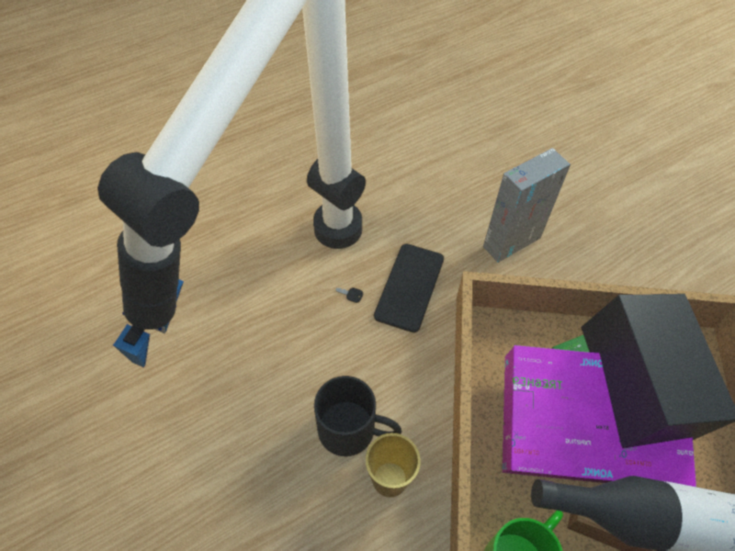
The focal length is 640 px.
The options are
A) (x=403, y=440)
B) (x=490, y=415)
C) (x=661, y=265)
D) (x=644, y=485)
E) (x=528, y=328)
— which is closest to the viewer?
(x=644, y=485)

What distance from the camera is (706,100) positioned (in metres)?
1.236

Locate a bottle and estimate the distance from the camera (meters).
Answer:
(648, 511), 0.683 meters

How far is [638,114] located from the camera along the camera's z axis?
3.978ft

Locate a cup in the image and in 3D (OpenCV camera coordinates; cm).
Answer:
(392,464), at (3.3, 24.8, 83.6)

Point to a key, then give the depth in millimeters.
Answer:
[352,294], 980 millimeters

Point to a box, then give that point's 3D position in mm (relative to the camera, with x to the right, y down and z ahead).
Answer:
(525, 204), at (226, -102, 911)

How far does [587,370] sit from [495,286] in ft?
0.583

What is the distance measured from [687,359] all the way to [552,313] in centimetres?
23.4

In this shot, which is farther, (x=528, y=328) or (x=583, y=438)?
(x=528, y=328)

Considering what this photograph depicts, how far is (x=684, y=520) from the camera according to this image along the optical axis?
68.7 cm

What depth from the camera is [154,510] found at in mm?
804

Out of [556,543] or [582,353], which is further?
[582,353]

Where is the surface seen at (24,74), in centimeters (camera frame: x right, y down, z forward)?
(-67.3, -39.4, 124.9)

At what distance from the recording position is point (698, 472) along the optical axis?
837mm

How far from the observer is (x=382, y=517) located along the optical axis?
80.3 cm

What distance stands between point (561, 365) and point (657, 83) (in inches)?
29.19

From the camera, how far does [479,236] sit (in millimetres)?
1048

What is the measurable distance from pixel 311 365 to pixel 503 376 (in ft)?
0.898

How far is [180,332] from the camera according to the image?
942 mm

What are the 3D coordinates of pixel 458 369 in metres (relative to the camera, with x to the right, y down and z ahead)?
(0.124, 0.127, 0.860)
